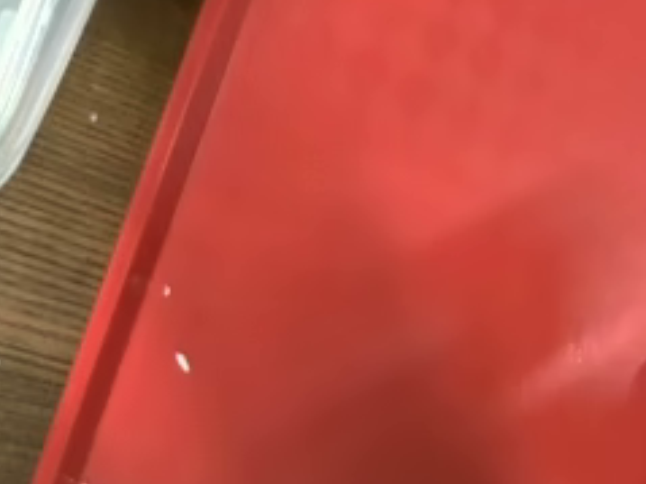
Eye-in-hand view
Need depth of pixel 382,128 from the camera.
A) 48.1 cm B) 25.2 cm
B
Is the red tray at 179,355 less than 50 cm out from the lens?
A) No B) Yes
B
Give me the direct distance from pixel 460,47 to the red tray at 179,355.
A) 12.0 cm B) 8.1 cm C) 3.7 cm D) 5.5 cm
A
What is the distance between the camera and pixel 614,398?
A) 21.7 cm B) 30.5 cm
B
